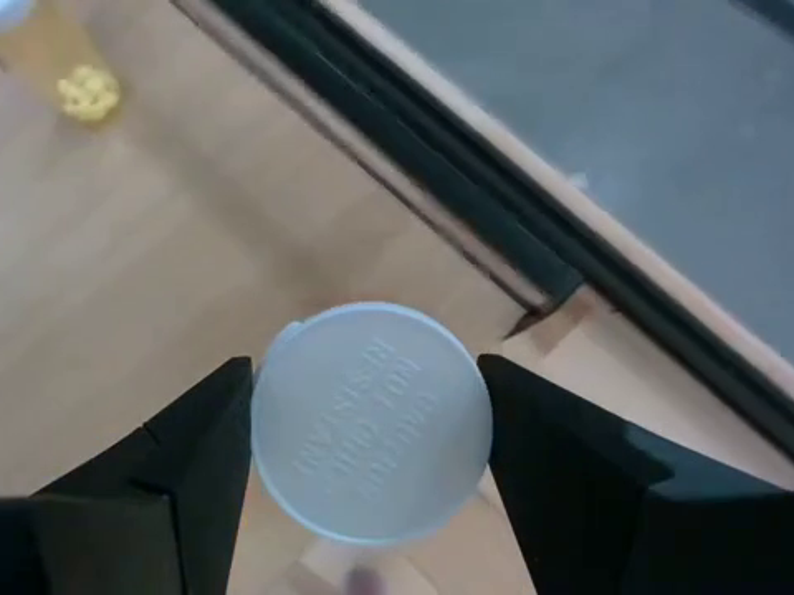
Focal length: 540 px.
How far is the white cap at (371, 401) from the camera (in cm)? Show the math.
Actual size ≈ 4.5 cm
Endpoints: (371, 303), (371, 546)
Apparent size = 546 − 303 = 243 px
Depth = focal length × actual size / apparent size = 540 × 4.5 / 243 = 10.0 cm
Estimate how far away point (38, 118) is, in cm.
19.5
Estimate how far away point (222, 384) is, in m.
0.090
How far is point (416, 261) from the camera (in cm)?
17.6
